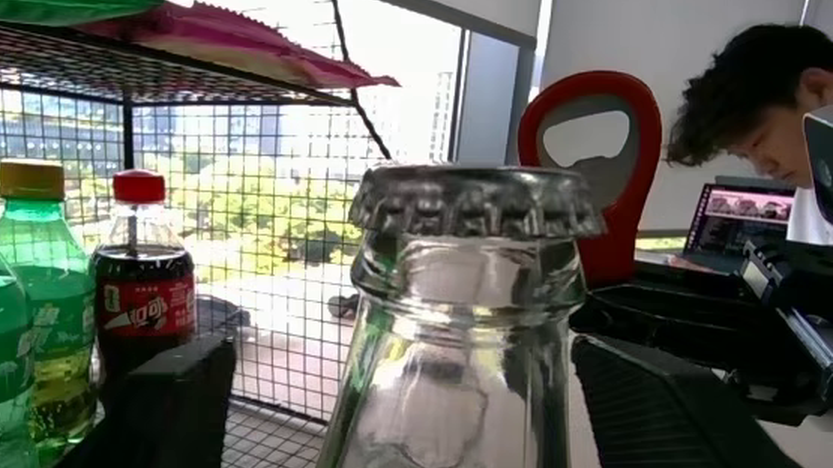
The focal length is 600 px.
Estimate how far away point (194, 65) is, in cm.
22.3
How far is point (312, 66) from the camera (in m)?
0.26
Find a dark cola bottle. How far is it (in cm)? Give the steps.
Location: (144, 263)
Edges: (96, 277), (193, 271)
Size in the image = sqrt((193 - 96)**2 + (277 - 271)**2) = 97 px
Physical size ~ 5.4 cm
Depth = focal length * physical size / size in the image = 600 * 5.4 / 97 = 33.4 cm
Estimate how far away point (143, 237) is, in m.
0.34
